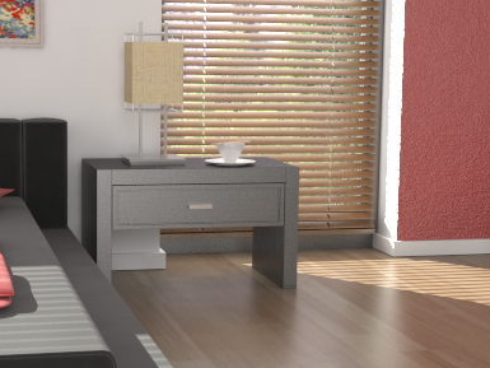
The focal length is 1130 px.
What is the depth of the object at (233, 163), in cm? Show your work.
Opposite edges: (204, 162), (255, 162)
Actual size ≈ 17.9 cm
Size in the image = 255 − 204 = 51 px
Depth = focal length × actual size / size in the image = 1130 × 17.9 / 51 = 396.6 cm
